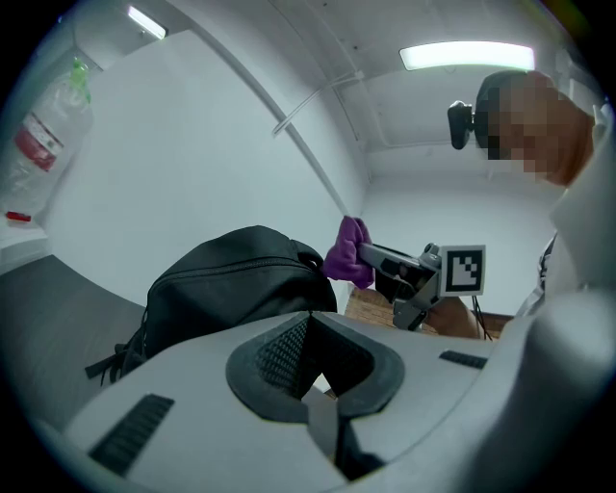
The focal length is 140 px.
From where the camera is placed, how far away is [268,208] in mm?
909

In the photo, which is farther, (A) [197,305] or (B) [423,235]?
(B) [423,235]

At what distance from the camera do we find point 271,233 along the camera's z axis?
0.662 feet

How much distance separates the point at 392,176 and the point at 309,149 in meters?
1.501

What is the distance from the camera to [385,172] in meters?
1.913

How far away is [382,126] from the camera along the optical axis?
1.422 metres

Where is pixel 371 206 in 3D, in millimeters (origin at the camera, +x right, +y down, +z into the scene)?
(870, -475, 1847)

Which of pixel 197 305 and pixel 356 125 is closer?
pixel 197 305

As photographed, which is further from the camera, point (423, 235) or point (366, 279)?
point (423, 235)

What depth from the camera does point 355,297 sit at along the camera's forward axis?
1.544 metres

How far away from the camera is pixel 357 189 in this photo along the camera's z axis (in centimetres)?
173.6

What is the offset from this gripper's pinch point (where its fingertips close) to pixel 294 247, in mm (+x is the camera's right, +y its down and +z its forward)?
(-26, -44, 100)

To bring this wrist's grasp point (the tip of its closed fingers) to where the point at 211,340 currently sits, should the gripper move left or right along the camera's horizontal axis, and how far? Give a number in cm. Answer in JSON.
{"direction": "left", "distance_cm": 5.9}

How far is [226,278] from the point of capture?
0.139 m

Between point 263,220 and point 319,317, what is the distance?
865 mm

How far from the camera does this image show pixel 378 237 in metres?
1.585

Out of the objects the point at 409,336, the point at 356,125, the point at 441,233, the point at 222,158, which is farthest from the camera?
the point at 356,125

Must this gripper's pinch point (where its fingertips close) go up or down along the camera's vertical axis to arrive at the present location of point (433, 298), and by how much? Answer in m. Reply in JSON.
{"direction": "down", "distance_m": 0.023}

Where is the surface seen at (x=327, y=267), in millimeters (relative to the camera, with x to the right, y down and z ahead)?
(37, 44, 249)

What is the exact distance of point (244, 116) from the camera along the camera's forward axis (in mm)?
685

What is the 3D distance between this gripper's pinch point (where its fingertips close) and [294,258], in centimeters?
9.2

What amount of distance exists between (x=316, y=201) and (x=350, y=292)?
3.566 feet

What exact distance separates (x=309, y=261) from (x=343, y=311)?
154.4 cm

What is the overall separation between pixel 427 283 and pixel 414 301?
3.4cm

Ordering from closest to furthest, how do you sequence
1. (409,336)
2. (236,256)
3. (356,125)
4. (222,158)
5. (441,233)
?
1. (409,336)
2. (236,256)
3. (222,158)
4. (441,233)
5. (356,125)

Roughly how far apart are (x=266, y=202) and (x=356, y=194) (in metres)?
1.267

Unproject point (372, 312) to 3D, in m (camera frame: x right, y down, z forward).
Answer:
(0.685, 0.742, 1.365)
